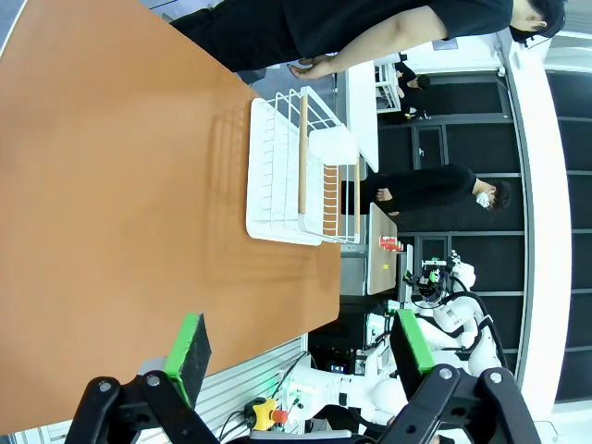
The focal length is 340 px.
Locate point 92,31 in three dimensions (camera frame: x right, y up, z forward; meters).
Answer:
(-0.273, 0.261, 0.335)

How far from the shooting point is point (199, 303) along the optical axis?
55.7 centimetres

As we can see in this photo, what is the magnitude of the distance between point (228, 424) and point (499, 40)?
4.55 meters

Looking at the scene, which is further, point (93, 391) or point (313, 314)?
point (313, 314)

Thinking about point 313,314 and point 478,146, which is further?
point 478,146

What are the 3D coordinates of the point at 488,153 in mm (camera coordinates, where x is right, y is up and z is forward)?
(2174, 832, 3286)

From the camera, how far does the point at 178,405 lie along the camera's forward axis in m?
0.09

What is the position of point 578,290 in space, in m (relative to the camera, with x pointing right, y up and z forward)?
(2.975, -0.673, 2.576)

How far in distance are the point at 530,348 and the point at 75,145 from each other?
3.78m

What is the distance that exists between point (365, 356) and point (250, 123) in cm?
157.7

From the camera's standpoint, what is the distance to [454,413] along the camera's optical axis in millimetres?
97

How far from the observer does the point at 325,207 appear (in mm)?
1145

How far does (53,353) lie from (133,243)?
0.19 metres

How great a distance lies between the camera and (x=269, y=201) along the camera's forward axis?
786 millimetres

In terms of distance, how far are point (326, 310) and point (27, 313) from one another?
39.10 inches

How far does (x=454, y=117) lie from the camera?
3.46m

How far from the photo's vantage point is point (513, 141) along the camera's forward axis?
317.5 cm

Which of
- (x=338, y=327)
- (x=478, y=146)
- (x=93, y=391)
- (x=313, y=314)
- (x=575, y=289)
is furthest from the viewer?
(x=478, y=146)

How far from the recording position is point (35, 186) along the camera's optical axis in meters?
0.29

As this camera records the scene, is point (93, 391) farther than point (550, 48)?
No

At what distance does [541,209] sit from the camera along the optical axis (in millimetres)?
2786

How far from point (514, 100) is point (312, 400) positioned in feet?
12.47

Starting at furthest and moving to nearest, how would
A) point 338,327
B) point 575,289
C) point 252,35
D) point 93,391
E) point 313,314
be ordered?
point 575,289, point 338,327, point 313,314, point 252,35, point 93,391
